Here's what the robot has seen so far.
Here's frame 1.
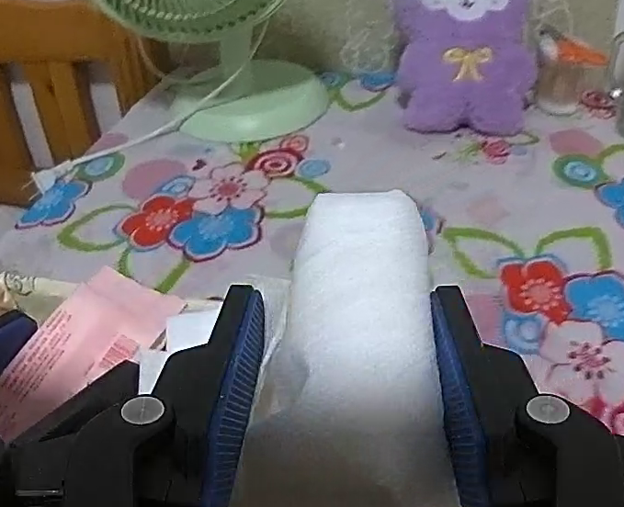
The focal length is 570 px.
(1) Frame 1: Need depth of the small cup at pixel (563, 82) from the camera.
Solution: around 531 mm
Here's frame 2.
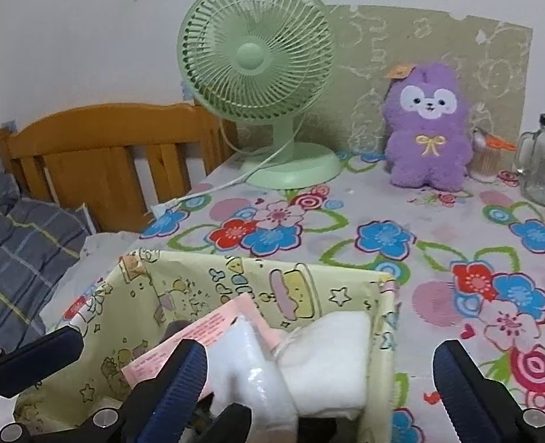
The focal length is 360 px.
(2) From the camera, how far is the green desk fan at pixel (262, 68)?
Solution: around 428 mm
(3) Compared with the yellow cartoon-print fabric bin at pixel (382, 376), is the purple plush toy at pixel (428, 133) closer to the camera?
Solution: no
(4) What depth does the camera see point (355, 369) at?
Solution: around 166 mm
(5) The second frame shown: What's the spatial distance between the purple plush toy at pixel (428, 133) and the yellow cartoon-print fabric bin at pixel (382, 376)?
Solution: around 437 mm
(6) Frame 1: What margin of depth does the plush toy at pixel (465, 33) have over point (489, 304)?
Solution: around 127 mm
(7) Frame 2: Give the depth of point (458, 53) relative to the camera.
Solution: around 513 mm
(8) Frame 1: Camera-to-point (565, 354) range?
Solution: around 322 mm
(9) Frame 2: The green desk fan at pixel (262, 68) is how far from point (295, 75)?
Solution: around 43 mm
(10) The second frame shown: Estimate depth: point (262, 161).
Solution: around 599 mm
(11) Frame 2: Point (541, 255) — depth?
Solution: around 348 mm
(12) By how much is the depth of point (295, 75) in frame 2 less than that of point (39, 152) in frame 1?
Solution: 414 mm
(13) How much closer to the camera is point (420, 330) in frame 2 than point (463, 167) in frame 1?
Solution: 201 mm
